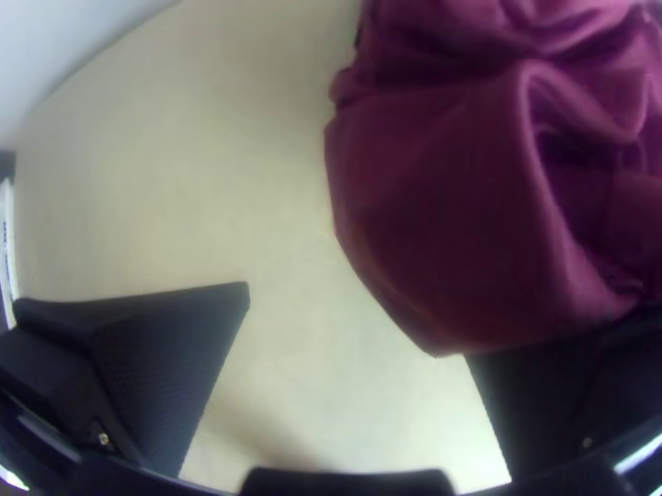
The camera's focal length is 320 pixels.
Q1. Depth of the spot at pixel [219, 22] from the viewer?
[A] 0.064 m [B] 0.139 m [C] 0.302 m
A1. C

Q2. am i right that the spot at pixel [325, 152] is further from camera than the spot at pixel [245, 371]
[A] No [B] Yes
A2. A

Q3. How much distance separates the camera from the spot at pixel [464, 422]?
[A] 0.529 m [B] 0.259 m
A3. B

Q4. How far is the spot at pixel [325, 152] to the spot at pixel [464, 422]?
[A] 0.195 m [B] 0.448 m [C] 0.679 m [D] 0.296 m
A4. D

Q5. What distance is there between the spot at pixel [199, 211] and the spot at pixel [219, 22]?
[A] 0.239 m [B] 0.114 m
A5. A

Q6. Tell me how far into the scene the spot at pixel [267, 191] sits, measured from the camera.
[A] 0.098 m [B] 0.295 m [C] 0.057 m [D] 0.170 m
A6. B

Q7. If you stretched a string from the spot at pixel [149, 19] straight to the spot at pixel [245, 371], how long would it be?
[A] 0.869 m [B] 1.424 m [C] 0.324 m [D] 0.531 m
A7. D

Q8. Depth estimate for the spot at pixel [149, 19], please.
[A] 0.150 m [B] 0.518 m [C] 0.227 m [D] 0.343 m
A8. D

